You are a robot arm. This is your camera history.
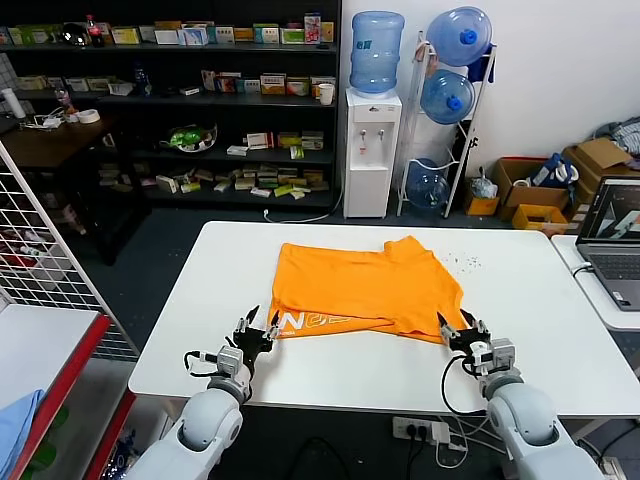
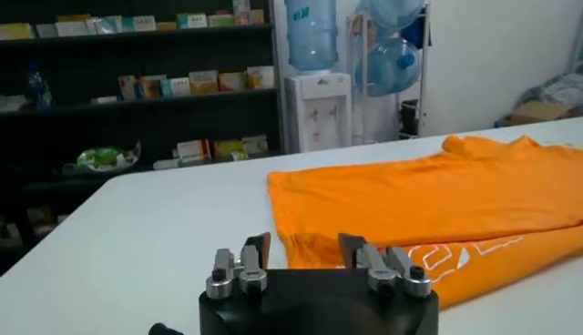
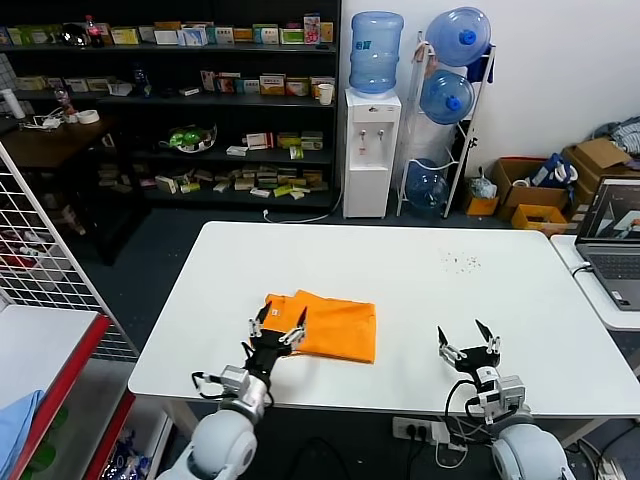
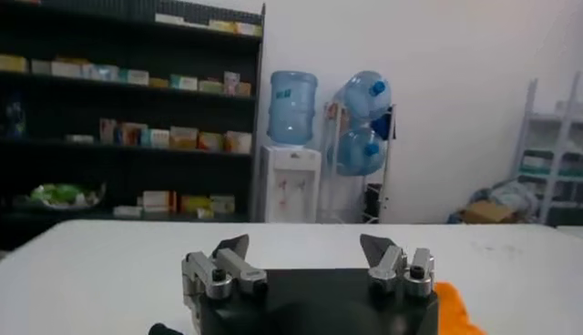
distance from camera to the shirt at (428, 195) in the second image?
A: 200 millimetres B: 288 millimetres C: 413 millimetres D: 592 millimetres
C
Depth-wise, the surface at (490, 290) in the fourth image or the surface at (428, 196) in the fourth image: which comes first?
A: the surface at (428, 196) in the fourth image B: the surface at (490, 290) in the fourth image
B
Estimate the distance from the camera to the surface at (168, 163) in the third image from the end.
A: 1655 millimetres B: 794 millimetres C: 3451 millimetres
A
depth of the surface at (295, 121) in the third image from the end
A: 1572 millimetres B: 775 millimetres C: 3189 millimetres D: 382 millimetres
A
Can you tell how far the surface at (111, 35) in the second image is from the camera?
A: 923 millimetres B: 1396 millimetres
B
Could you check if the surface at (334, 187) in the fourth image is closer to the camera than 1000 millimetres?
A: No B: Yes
A
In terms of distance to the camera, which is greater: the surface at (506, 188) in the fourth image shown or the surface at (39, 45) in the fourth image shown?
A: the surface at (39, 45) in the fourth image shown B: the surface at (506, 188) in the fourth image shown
B
